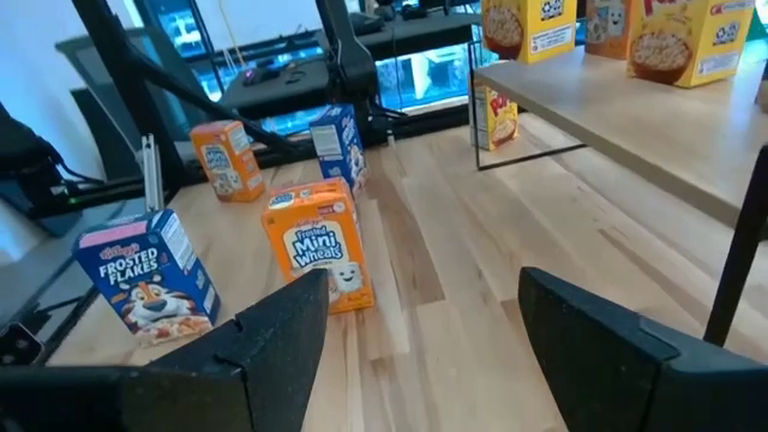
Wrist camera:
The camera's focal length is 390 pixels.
**A puck slides from the blue cereal box at (135, 253) horizontally toward the right border of the image. Will it go over the image's central vertical line?**
yes

**Suppose a sheet of paper hides the photo's left half. Would most of the yellow cereal box at (689, 31) be hidden?**
no

